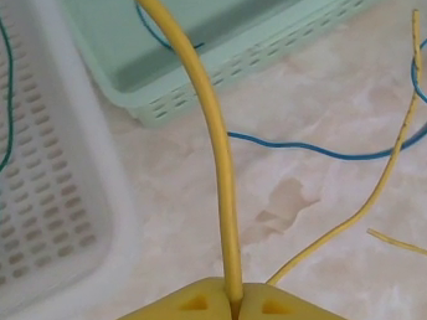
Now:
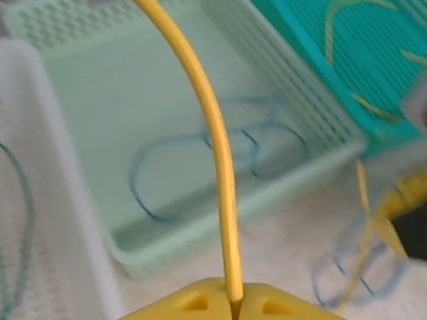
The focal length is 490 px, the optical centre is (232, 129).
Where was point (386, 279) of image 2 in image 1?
out of view
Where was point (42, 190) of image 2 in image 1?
[23, 20]
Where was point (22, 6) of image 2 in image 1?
out of view
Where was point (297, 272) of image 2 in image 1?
[357, 109]
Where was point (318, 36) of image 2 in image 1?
out of view
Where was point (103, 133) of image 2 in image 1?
out of view
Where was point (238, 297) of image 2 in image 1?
on the gripper
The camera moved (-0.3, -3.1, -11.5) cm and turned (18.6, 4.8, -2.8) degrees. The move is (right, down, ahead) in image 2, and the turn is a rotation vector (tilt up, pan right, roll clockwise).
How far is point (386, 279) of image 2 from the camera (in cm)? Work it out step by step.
In image 1: out of view, so can't triangulate
Estimated depth ≈ 46.1 cm
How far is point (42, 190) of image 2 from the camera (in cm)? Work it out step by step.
In image 1: (23, 20)
Lens distortion: small
Corrected for the turn = (23, 20) rotated by (-18.6, -4.8, 2.8) degrees = (-20, 169)
Parallax in x = -20 - 42 = -62 px
Pixels from centre = -20 - 232 = -252 px
Depth = (focal length · move right - pixels from centre · move ahead) / parallax = (490 · (-0.3) - (-252) · (-11.5)) / (-62) = (-147 - 2898) / (-62) = -3045 / (-62) = 49.1 cm
